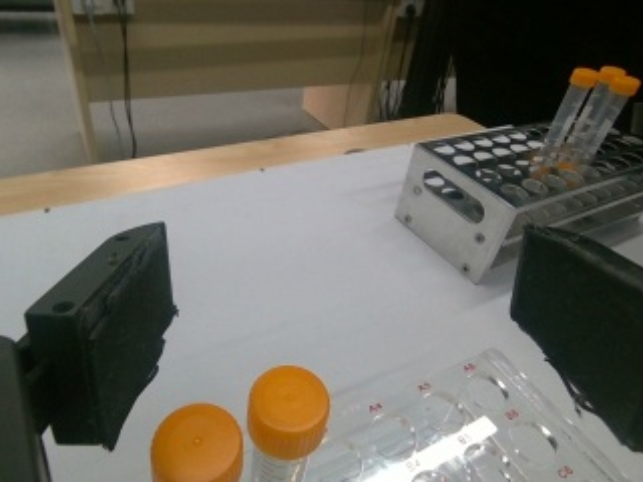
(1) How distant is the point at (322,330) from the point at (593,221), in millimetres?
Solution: 280 millimetres.
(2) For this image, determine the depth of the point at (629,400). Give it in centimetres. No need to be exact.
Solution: 7 centimetres.
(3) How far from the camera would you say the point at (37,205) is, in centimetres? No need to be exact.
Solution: 38 centimetres.
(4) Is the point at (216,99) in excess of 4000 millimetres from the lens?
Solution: No.
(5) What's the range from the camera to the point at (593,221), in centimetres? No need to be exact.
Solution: 40 centimetres.
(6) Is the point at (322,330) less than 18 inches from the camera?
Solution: Yes.
